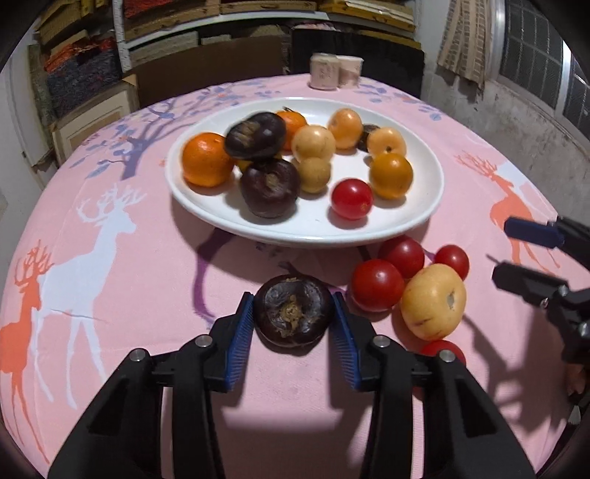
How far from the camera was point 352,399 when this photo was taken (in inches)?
3.70

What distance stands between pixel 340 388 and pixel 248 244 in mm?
110

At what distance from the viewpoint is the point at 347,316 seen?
0.317 feet

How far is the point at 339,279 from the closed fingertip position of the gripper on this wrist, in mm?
34

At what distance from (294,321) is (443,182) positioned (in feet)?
0.512

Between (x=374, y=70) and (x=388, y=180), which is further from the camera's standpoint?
(x=374, y=70)

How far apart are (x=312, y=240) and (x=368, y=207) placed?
0.186 feet

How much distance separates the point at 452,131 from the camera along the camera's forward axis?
31.3cm

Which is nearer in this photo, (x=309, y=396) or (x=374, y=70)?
(x=309, y=396)

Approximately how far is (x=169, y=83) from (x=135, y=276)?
1.260m

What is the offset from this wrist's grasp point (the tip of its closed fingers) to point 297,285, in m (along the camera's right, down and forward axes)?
(0.003, -0.013, -0.017)

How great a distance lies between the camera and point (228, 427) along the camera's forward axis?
0.084 meters

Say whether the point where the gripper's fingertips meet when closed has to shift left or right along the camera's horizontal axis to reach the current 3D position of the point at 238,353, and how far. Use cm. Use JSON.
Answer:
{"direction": "left", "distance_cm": 2.1}

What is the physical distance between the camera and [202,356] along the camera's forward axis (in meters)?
0.069

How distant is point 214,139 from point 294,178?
0.074 metres

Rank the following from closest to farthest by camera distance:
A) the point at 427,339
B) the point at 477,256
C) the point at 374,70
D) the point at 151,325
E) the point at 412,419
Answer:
1. the point at 412,419
2. the point at 427,339
3. the point at 151,325
4. the point at 477,256
5. the point at 374,70

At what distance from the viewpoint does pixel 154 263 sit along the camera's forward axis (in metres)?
0.145

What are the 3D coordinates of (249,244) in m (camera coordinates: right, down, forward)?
(-0.030, 0.001, 0.157)

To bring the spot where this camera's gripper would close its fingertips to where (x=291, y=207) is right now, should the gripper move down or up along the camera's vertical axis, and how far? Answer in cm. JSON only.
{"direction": "up", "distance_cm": 5.9}

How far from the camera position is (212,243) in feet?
0.518

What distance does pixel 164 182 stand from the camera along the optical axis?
0.670 feet

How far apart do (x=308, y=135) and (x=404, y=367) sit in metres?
0.178

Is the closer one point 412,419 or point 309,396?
point 412,419

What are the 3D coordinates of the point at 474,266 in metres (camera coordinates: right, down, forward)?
(0.152, 0.020, 0.143)

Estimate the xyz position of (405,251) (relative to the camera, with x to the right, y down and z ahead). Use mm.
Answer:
(68, 5, 124)

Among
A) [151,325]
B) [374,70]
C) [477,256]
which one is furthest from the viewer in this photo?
[374,70]

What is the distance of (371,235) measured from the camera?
0.373ft
